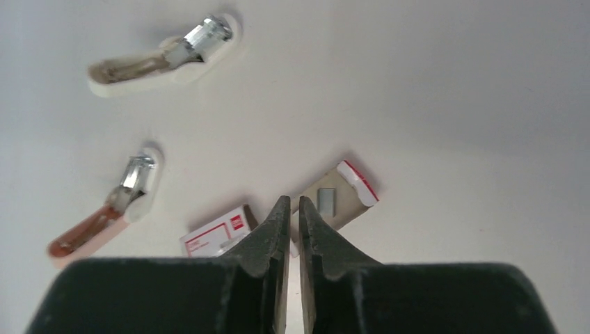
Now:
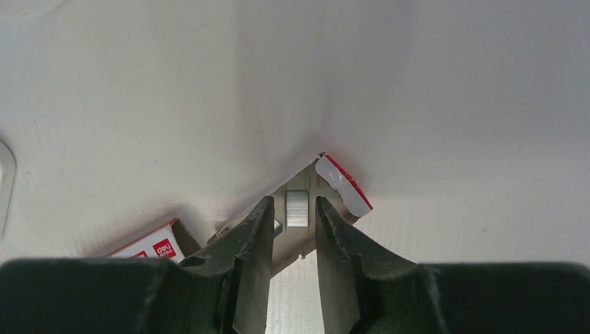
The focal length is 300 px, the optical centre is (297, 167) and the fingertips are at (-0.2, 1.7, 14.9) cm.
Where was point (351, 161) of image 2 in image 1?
[368, 165]
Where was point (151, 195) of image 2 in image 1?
[234, 186]
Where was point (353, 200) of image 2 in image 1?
[365, 194]
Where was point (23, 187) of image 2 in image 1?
[164, 179]
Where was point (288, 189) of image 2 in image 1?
[321, 186]
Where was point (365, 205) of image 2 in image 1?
[373, 198]
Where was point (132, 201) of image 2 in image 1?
[222, 190]
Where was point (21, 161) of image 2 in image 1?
[166, 163]
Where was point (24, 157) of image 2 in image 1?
[168, 161]
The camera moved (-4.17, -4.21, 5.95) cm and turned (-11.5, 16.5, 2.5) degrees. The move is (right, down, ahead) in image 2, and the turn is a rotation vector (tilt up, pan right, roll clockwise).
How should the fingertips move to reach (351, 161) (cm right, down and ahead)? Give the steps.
In image 1: (368, 165)
Lens distortion: small
Without the rotation = (368, 165) rotated by (11.5, -16.5, -2.5) degrees = (279, 103)
Parallax in x = 279 - 351 = -72 px
Pixels from centre = 279 - 297 = -18 px
Depth = (focal length × move right - pixels from centre × move ahead) / parallax = (300 × (-4.17) - (-18) × 5.95) / (-72) = (-1251 - (-107.1)) / (-72) = -1143.9 / (-72) = 15.9 cm
Right of the camera = (x - centre x) × depth / focal length = (351 - 297) × 15.9 / 300 = 2.9 cm
Down from the camera = (y - centre y) × depth / focal length = (161 - 167) × 15.9 / 300 = -0.3 cm
Offset = (right, down, depth) - fingertips = (2.9, -0.3, 15.9) - (-0.2, 1.7, 14.9) = (3.1, -2.0, 1.0) cm
Would the fingertips close on that exact spot? no
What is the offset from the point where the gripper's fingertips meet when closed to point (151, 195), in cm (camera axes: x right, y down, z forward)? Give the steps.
In image 1: (234, 186)
Lens distortion: small
Without the rotation = (234, 186) rotated by (11.5, -16.5, -2.5) degrees = (134, 129)
Parallax in y = 129 - 195 = -66 px
Pixels from centre = 129 - 167 = -38 px
Depth = (focal length × move down - pixels from centre × move ahead) / parallax = (300 × (-4.21) - (-38) × 5.95) / (-66) = (-1263 - (-226.1)) / (-66) = -1036.9 / (-66) = 15.7 cm
Right of the camera = (x - centre x) × depth / focal length = (151 - 297) × 15.7 / 300 = -7.6 cm
Down from the camera = (y - centre y) × depth / focal length = (195 - 167) × 15.7 / 300 = 1.5 cm
Offset = (right, down, depth) - fingertips = (-7.6, 1.5, 15.7) - (-0.2, 1.7, 14.9) = (-7.4, -0.2, 0.8) cm
Would the fingertips close on that exact spot? no
